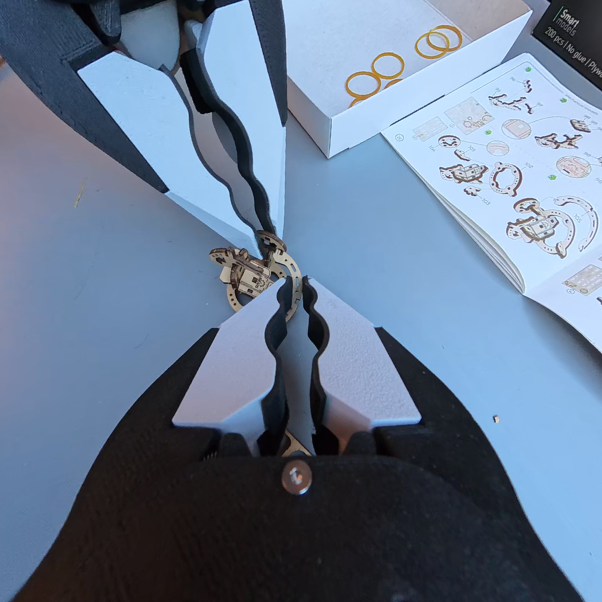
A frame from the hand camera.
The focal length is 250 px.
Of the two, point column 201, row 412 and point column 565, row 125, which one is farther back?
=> I'd go with point column 565, row 125.
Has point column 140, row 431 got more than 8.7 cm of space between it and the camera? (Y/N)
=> N
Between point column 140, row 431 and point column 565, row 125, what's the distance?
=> I'd say 30.9 cm.
